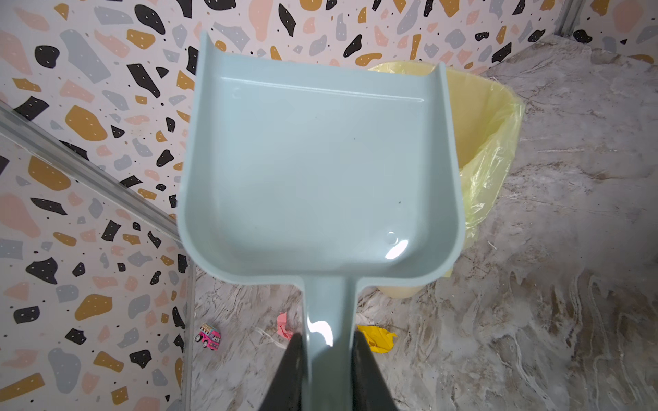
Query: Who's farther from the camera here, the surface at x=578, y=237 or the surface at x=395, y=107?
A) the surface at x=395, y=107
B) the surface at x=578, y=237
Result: B)
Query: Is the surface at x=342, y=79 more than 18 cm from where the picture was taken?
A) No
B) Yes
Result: A)
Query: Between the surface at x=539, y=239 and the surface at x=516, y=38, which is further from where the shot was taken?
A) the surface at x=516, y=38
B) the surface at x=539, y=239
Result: A)
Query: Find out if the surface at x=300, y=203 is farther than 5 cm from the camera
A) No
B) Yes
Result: B)
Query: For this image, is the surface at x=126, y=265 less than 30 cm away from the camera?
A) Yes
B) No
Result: B)
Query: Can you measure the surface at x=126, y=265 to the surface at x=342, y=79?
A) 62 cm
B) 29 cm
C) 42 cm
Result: A)
